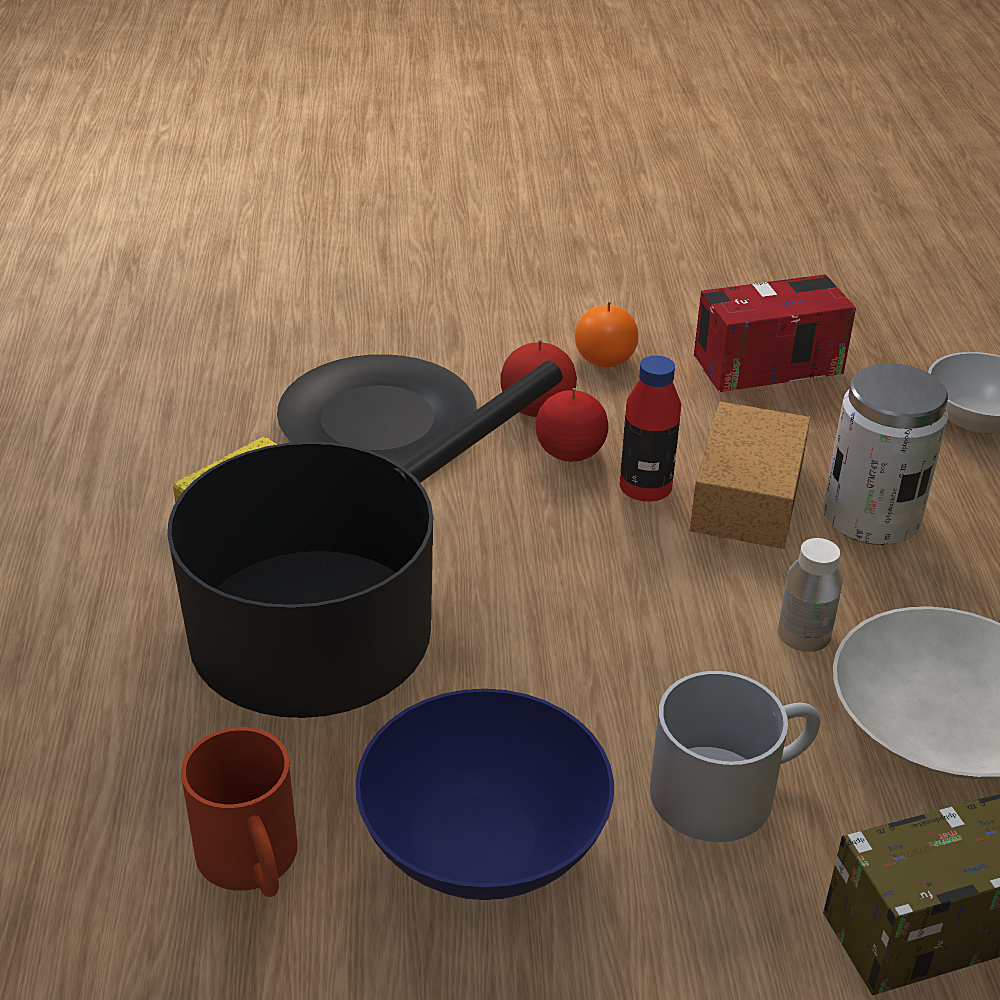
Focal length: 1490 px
**Question:** depth of the bowl at (484, 792)
Use cm. Answer in a sentence.
**Answer:** From where the picture was taken, the bowl at (484, 792) is about 106.3 cm away.

**Question:** depth of pixel (259, 265)
Use cm. Answer in a sentence.
**Answer:** From where the picture was taken, pixel (259, 265) is about 166.6 cm away.

**Question:** depth of the mug at (242, 828)
Use cm. Answer in a sentence.
**Answer:** From where the picture was taken, the mug at (242, 828) is about 96.0 cm away.

**Question:** depth of the jar at (885, 453)
Use cm. Answer in a sentence.
**Answer:** From where the picture was taken, the jar at (885, 453) is about 123.1 cm away.

**Question:** depth of pixel (35, 471)
Use cm. Answer in a sentence.
**Answer:** From where the picture was taken, pixel (35, 471) is about 135.9 cm away.

**Question:** depth of pixel (502, 841)
Use cm. Answer in a sentence.
**Answer:** From where the picture was taken, pixel (502, 841) is about 102.9 cm away.

**Question:** Give me the range from the camera to pixel (346, 32). Use cm. Answer in a sentence.
**Answer:** In this image, the depth of pixel (346, 32) is roughly 222.4 cm.

